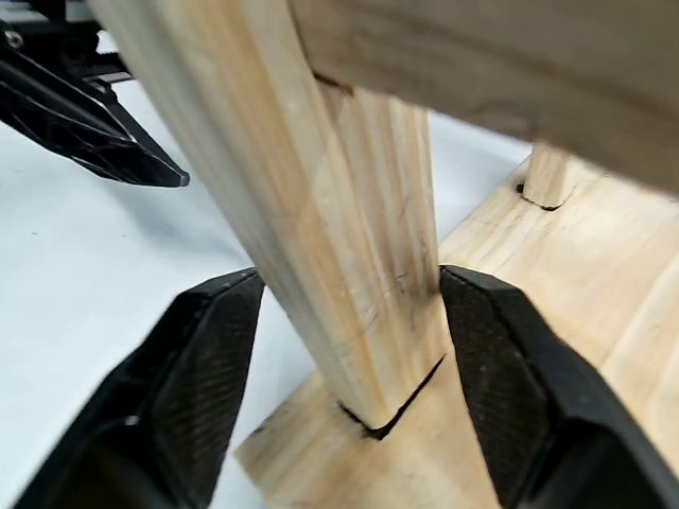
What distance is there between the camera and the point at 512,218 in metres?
0.18

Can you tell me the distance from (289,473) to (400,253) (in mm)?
83

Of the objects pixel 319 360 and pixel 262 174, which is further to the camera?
pixel 319 360

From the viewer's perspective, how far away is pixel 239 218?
0.216ft

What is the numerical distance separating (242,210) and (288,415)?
85 millimetres

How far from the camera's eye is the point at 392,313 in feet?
0.30

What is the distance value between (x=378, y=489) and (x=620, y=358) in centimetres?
10.1

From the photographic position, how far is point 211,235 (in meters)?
0.20

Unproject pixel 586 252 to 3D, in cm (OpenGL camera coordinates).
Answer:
(11.3, 0.5, -15.2)

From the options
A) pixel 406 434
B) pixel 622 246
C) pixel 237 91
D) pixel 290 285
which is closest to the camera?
pixel 237 91

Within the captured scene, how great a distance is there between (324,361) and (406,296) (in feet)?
0.10

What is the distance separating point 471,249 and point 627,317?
0.07 metres

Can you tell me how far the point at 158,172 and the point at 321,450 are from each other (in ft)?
0.47

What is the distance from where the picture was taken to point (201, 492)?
2.44 inches

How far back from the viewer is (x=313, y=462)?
0.353 ft

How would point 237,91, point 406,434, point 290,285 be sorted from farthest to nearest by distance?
point 406,434
point 290,285
point 237,91

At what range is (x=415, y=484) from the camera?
10.2 cm

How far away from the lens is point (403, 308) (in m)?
0.09

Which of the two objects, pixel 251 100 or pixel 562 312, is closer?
pixel 251 100

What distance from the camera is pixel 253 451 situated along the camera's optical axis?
0.366 feet

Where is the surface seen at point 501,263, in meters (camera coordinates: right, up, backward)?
(0.075, 0.000, -0.156)

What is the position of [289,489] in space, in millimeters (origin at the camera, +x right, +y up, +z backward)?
(-18, -73, -104)

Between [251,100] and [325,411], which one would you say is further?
[325,411]
